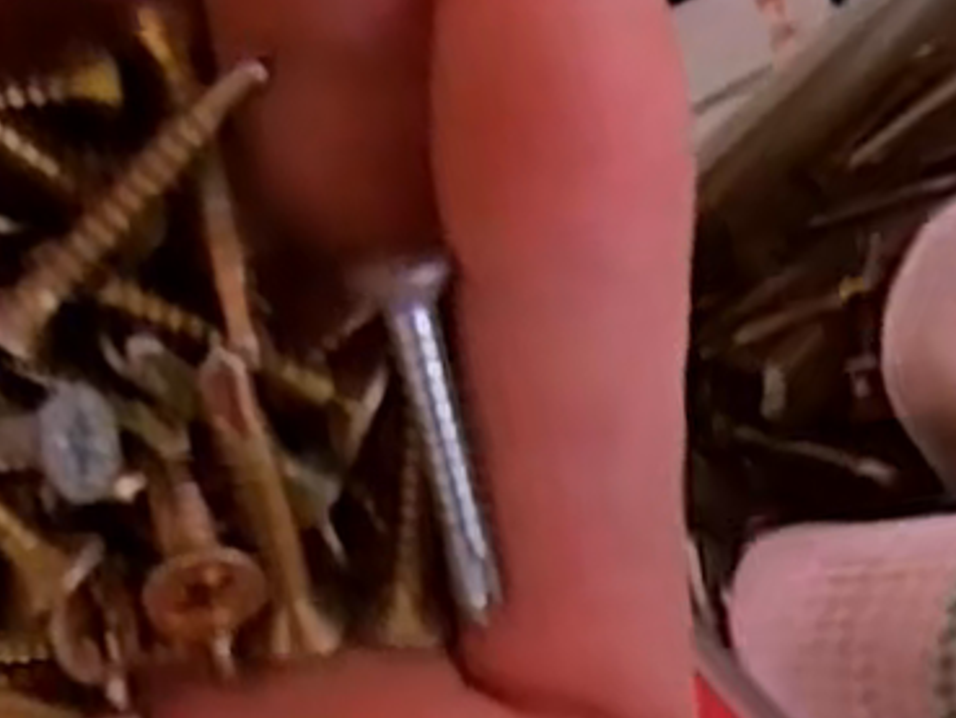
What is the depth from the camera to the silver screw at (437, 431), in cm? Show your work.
Edge pixels: (391, 259), (498, 608)
True span across the line of sight ≈ 2.4 cm
Span in the image = √((498 - 391)² + (608 - 259)²) = 365 px
Focal length ≈ 1960 px
Depth = focal length · true span / span in the image = 1960 · 2.4 / 365 = 12.9 cm
